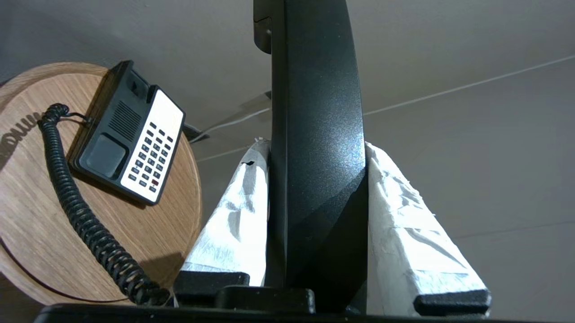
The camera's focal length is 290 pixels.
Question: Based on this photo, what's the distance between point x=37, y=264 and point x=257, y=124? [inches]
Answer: Going straight from point x=37, y=264 to point x=257, y=124 covers 31.9 in.

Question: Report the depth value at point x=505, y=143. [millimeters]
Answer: Along the camera's viewing axis, point x=505, y=143 is 862 mm out.

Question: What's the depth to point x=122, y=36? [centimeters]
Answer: Point x=122, y=36 appears at a camera distance of 56.3 cm.

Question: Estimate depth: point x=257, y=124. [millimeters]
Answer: The camera is separated from point x=257, y=124 by 1088 mm.

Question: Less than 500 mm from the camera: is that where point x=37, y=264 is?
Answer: Yes.

